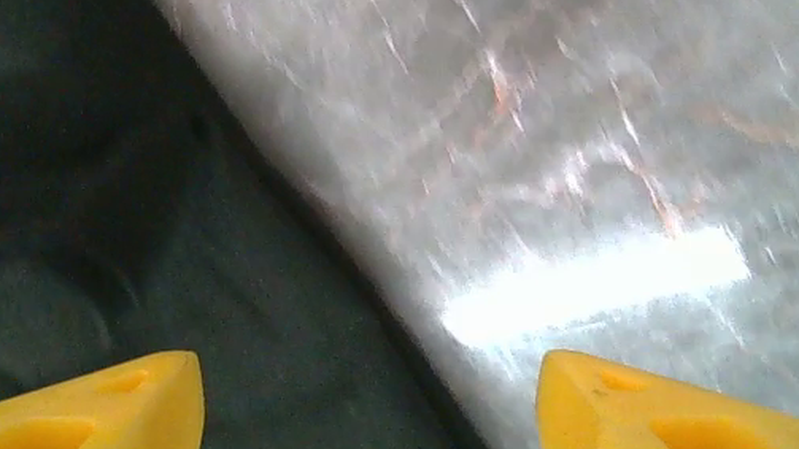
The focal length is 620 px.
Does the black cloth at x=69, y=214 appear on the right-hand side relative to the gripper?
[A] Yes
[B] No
[B] No
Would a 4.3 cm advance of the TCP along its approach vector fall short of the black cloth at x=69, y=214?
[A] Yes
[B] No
[A] Yes
